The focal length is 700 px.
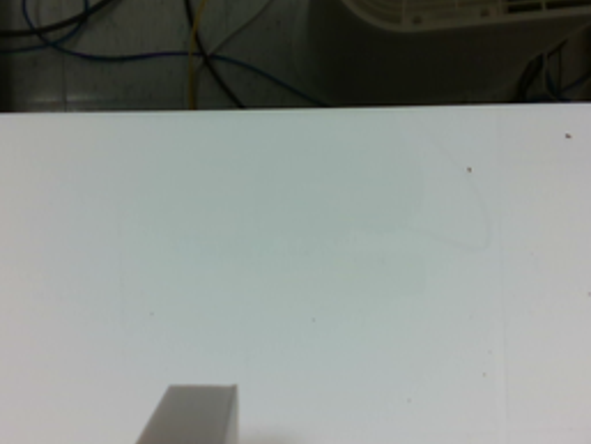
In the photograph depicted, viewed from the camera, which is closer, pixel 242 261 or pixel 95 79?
pixel 242 261

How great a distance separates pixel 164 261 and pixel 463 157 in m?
0.145

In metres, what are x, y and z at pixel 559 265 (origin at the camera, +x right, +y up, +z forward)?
(0.121, -0.020, 0.328)

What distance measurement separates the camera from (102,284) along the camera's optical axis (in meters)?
0.322

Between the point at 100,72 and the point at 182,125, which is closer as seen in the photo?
the point at 182,125

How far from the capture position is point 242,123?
32.4cm

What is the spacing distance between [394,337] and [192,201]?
0.112 meters

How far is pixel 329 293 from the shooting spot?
1.068ft

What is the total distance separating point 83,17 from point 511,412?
3.778 feet

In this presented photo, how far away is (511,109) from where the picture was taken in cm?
32.8

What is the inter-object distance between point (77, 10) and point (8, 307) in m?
1.076

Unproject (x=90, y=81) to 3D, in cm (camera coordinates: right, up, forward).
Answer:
(-37.2, 25.5, 127.7)

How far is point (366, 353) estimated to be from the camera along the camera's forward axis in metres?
0.326

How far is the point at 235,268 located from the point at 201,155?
0.054 m

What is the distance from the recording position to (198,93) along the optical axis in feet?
4.186

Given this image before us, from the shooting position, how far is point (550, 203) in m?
0.328

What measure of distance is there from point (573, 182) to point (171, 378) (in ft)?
0.672

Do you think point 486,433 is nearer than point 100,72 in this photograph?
Yes

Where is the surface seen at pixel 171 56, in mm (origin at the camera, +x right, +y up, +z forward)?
(-226, 301, 1280)

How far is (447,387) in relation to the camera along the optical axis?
1.074 feet

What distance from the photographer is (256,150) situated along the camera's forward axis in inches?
12.76
